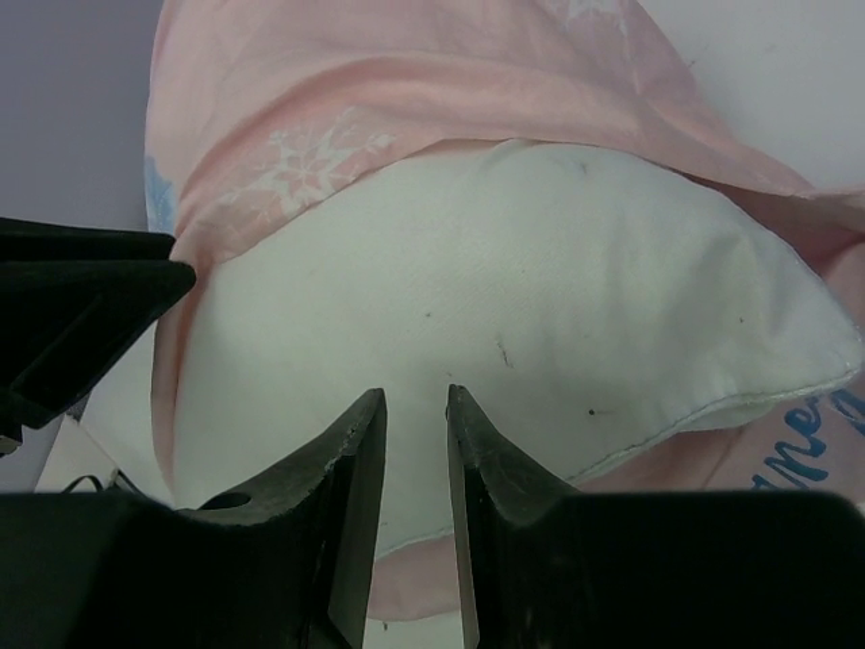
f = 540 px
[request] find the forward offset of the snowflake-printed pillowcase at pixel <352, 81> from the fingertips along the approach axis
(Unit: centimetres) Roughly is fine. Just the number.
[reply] 13
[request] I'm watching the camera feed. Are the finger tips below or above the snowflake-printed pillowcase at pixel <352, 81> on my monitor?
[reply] Below.
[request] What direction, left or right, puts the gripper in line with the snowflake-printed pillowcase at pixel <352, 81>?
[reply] left
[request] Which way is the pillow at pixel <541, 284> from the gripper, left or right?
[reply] right
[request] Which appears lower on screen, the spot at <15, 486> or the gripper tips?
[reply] The spot at <15, 486>.
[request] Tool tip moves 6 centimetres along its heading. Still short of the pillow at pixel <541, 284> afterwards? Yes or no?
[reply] No.
